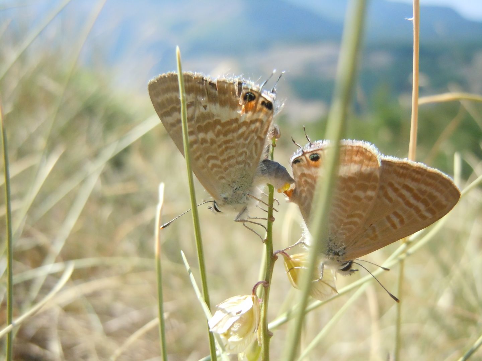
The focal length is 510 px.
In this image, the depth of the butterfly @ (x=369, y=199) is roughly 6 cm.
The estimated distance from the pale yellow flower @ (x=236, y=322) to the butterfly @ (x=369, y=199) is 2 cm.
By my estimate, the pale yellow flower @ (x=236, y=322) is 5 cm from the camera.
The surface at (x=253, y=101) lies at roughly 6 cm from the camera.
A string stretched from the surface at (x=397, y=205) to the surface at (x=253, y=101) would measure 2 cm.
The distance from the camera to the surface at (x=396, y=188) comes out to 6 cm.
